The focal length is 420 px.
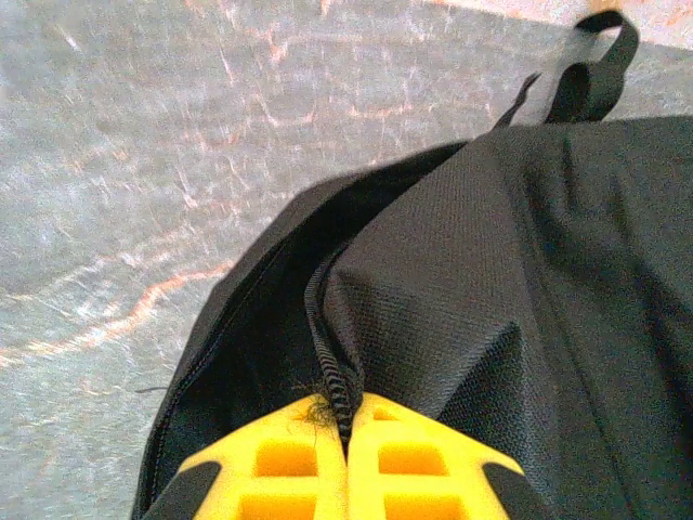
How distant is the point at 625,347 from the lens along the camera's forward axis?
165mm

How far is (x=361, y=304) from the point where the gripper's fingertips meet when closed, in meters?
0.03

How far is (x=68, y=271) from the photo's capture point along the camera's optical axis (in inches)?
9.16

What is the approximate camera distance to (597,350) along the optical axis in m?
0.17

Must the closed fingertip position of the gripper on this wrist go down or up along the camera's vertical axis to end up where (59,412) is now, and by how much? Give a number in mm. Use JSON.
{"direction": "down", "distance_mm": 43}

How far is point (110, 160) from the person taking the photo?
0.849ft

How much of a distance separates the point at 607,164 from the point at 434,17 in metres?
0.23

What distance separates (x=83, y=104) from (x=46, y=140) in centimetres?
3.3

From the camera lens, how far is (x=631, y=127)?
214 millimetres

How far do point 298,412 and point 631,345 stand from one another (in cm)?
14.8

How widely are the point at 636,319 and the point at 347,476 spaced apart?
0.511 ft

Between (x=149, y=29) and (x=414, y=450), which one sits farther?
(x=149, y=29)

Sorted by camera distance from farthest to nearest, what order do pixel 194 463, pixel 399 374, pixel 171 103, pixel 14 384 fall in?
pixel 171 103 → pixel 14 384 → pixel 399 374 → pixel 194 463

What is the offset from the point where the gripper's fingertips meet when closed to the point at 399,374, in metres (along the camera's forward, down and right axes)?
(0.019, -0.004, 0.012)

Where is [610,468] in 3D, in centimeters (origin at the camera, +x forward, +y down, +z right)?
(14.9, 7.5, 9.2)

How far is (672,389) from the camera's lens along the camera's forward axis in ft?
0.52

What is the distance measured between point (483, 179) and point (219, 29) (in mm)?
248

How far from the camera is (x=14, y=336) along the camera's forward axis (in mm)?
217

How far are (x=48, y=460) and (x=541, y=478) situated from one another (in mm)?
221

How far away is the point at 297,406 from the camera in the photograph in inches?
3.24

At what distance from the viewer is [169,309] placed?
0.24m

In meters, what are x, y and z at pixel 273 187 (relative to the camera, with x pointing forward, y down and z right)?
(0.273, -0.044, -0.050)

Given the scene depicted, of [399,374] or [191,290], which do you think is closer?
[399,374]

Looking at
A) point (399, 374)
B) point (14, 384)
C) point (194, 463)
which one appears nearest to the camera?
point (194, 463)

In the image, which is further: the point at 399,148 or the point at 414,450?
the point at 399,148

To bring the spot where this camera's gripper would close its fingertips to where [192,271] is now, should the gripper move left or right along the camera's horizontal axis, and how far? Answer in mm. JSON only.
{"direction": "left", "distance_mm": 93}

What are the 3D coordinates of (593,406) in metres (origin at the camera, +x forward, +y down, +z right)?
(0.157, 0.056, 0.091)
